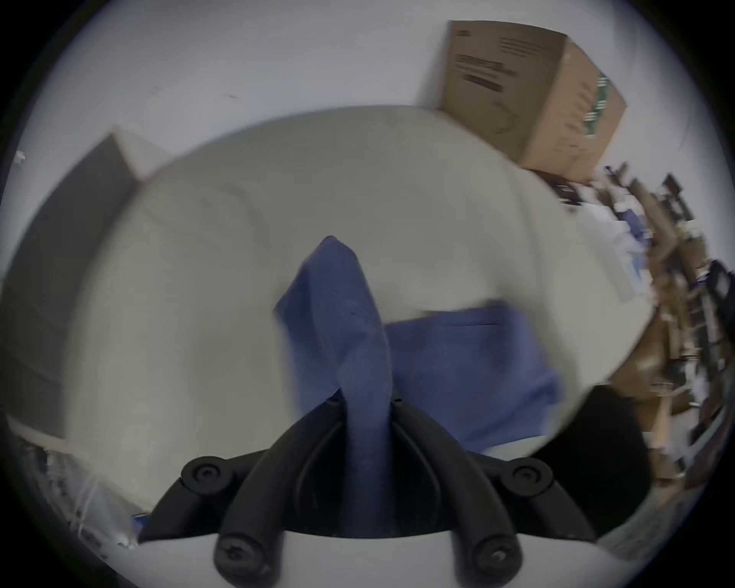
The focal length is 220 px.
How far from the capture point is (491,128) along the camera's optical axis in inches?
20.57

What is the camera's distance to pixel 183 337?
0.229 metres

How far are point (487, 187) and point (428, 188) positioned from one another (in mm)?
153

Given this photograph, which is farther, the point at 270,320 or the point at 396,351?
the point at 270,320

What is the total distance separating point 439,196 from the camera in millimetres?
367

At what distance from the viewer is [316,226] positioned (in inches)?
12.64

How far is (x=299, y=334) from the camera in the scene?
0.230 metres

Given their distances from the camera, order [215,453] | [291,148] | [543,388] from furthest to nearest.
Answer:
[291,148], [543,388], [215,453]

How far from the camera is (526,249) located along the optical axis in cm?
31.5

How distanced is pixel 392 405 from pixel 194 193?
0.638 metres

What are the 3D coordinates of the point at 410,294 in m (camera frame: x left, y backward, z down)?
(-0.053, -0.266, 0.000)

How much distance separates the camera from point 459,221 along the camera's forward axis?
335 mm

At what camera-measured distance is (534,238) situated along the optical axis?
0.329m

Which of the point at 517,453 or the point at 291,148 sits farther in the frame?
the point at 291,148

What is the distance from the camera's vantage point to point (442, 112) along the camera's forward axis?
2.373ft

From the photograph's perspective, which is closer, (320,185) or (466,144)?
(320,185)

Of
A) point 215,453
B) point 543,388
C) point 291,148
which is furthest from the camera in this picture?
point 291,148

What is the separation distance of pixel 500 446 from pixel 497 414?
44 mm

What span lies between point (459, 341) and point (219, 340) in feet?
0.951

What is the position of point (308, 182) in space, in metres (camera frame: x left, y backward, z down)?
(0.117, -0.384, -0.222)

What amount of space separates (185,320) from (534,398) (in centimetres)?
47.7

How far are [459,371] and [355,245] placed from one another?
21.1 cm

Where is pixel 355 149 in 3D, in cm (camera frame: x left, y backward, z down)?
(3.1, -46.0, -35.9)
